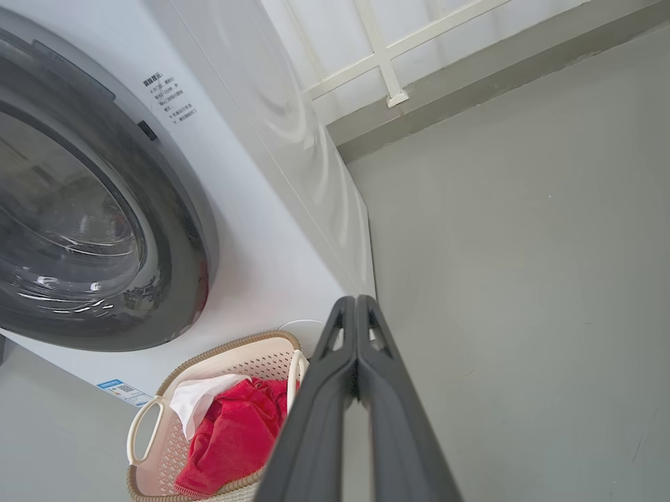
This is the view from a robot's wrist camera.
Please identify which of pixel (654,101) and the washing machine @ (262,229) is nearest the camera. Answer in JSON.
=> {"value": "washing machine @ (262,229)"}
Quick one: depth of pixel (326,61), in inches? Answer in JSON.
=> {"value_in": 53.7}
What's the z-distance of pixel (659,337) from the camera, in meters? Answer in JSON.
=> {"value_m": 0.451}
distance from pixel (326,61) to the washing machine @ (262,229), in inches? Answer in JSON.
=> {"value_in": 43.9}
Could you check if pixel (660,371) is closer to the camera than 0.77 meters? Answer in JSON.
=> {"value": true}
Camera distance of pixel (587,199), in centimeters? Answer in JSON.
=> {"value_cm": 70.7}
